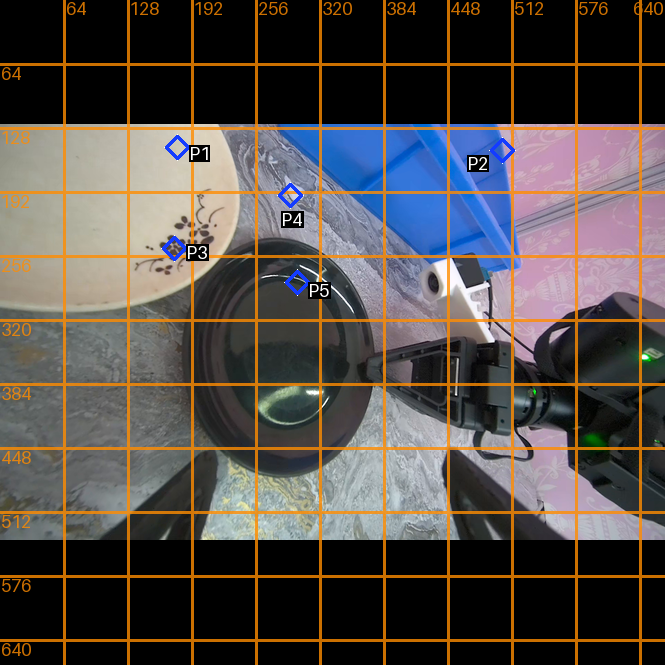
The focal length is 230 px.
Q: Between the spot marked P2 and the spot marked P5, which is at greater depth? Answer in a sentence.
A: Between the spot marked P2 and the spot marked P5, the object deeper in the scene is the spot marked P2.
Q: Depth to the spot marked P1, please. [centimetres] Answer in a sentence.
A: The z-distance from the camera to the spot marked P1 is 14.1 cm.
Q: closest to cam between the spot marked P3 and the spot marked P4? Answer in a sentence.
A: Between the spot marked P3 and the spot marked P4, the lens is nearest to the spot marked P3.
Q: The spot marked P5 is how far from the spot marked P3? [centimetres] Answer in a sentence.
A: The spot marked P5 lies at a distance from the spot marked P3 of about 8.1 cm.
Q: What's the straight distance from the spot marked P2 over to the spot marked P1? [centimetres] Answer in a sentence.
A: The spot marked P2 and the spot marked P1 sit about 48.9 cm from each other.
